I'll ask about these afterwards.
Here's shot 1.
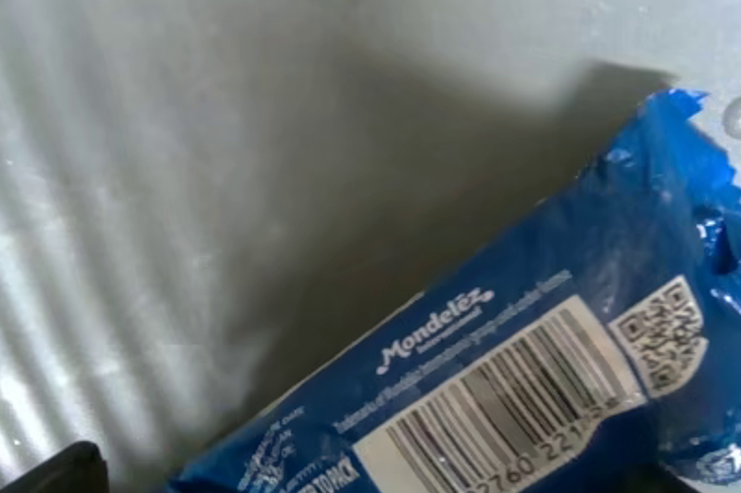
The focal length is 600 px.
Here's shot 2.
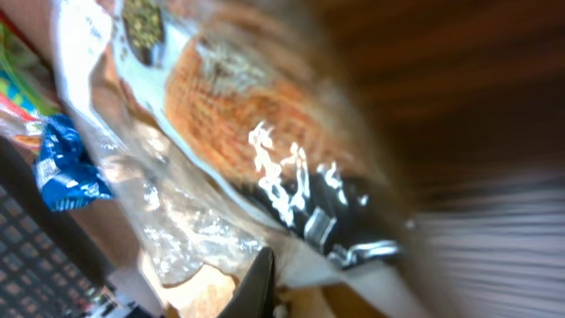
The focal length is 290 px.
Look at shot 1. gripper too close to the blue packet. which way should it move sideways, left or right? left
